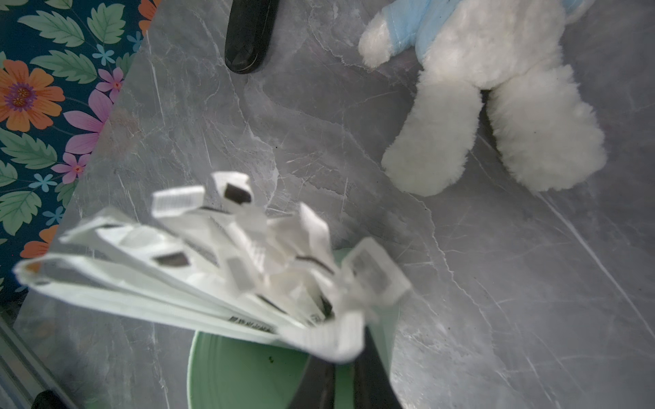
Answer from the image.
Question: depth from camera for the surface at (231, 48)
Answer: Approximately 12.6 in.

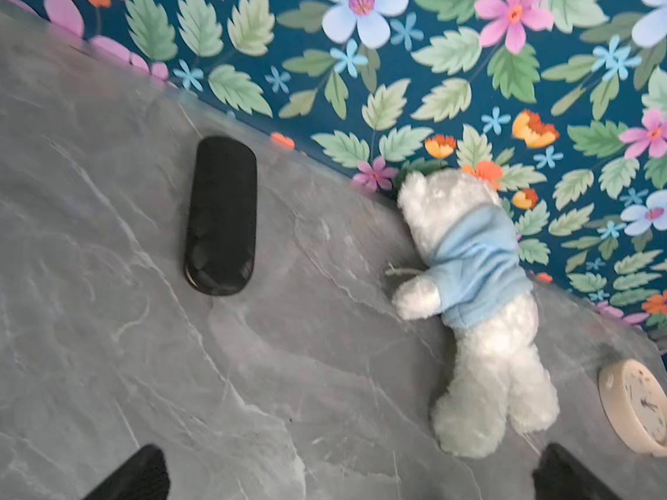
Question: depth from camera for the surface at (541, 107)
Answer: Approximately 16.9 in.

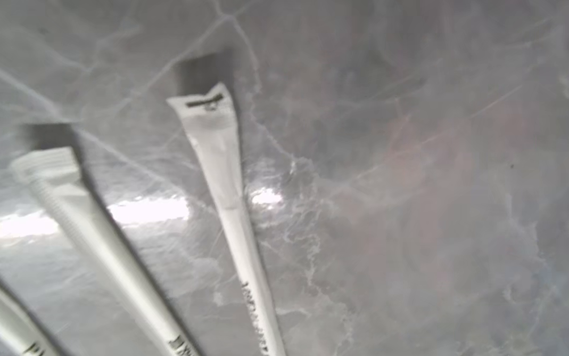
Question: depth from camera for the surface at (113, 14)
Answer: Approximately 3.4 in.

